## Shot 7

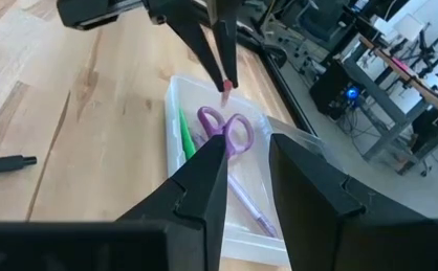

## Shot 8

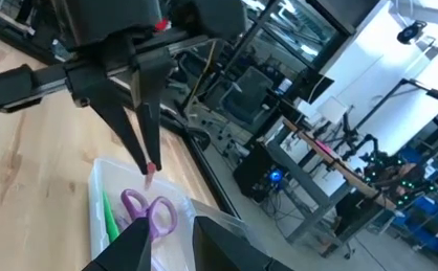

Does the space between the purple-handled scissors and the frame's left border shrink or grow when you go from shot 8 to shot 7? grow
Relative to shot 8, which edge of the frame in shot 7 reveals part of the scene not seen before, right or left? left
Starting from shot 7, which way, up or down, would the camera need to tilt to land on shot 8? up
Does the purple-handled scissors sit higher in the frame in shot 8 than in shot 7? no
